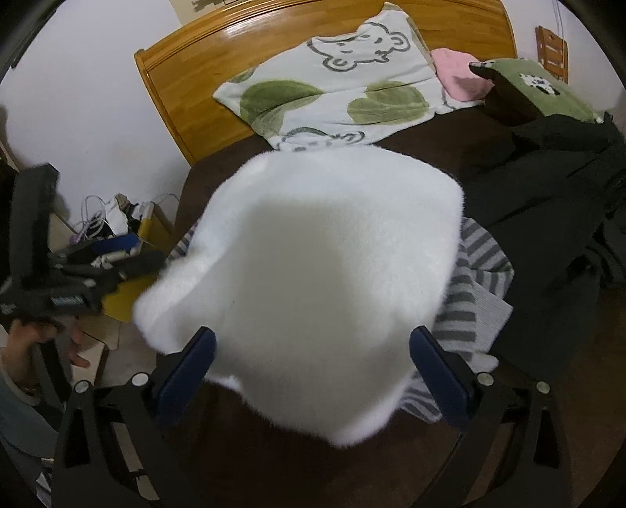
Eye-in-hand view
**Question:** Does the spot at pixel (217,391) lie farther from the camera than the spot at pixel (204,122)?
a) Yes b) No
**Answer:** b

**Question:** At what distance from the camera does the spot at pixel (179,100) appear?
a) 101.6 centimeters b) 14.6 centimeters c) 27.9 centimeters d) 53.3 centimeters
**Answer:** d

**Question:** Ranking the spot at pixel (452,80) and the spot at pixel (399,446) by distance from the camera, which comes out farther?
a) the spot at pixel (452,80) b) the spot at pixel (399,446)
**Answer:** a

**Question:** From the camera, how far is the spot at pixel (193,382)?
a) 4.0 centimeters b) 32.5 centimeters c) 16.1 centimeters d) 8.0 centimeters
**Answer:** d

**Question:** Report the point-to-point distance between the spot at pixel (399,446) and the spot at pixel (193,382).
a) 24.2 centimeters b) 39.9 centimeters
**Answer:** a

